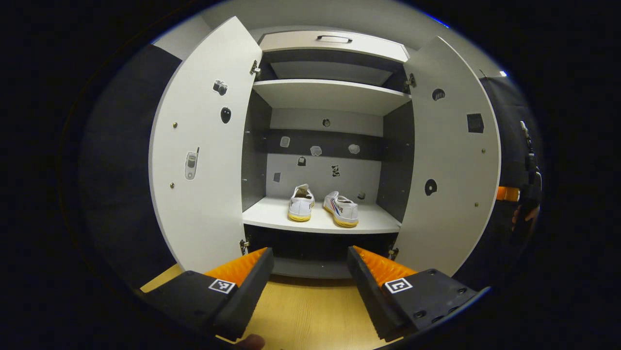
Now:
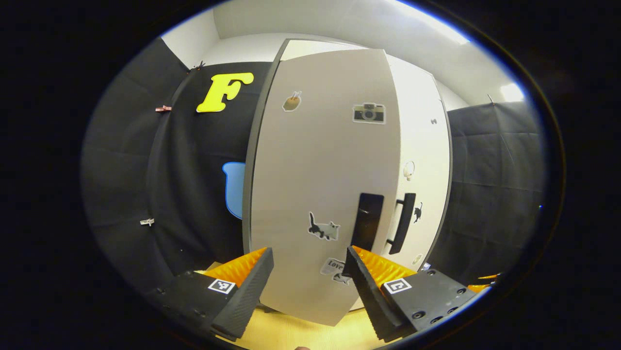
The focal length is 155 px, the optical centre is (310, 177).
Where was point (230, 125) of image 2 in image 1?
hidden
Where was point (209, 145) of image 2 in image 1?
hidden
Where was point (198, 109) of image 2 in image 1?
hidden
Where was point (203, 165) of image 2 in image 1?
hidden
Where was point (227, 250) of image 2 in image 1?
hidden
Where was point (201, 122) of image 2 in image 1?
hidden
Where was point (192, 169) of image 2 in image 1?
hidden
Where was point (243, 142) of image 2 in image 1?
hidden
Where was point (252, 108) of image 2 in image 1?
hidden
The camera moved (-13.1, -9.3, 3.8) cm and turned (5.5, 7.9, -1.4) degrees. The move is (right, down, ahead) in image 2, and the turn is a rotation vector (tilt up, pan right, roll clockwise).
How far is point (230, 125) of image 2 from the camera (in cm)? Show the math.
Same point in image 1: hidden, so can't triangulate
Depth ≈ 65.0 cm
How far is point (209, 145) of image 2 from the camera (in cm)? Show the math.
Same point in image 1: hidden, so can't triangulate
Depth ≈ 62.8 cm
